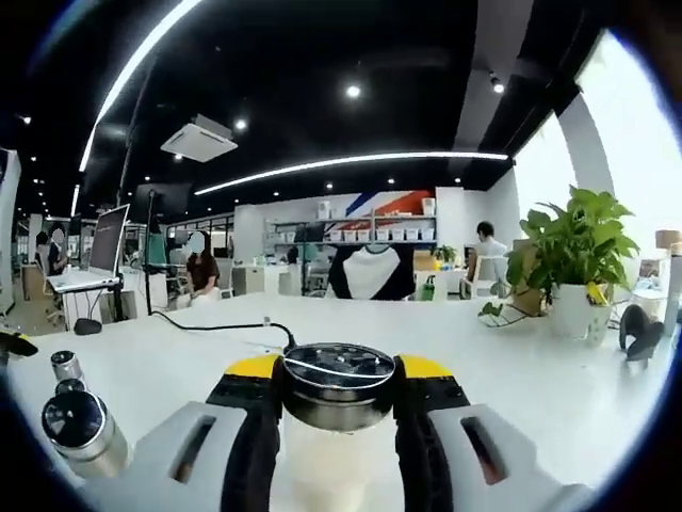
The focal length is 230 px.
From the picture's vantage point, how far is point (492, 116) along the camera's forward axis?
207.7 cm

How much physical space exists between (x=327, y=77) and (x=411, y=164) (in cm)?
285.7

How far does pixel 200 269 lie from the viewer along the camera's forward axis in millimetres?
1915

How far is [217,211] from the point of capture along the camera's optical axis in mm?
5594

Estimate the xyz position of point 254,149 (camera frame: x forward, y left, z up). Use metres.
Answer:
(3.594, 1.536, 1.925)

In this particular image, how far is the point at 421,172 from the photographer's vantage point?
462.7 centimetres

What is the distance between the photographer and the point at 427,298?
2.431m

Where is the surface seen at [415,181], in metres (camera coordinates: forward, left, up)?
(4.805, -1.767, 1.697)

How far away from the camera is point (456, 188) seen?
442.3 centimetres

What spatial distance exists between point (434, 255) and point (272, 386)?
3041mm

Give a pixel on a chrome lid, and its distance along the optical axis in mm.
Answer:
[339,385], 78 mm

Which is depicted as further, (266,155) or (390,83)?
(266,155)

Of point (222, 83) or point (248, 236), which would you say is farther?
point (248, 236)

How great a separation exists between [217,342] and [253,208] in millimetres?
5643

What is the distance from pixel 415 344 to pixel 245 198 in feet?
20.237

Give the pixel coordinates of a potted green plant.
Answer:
[575, 267]

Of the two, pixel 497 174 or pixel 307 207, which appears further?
pixel 307 207

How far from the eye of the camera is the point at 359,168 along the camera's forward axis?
4576 mm

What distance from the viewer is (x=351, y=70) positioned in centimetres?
189.5
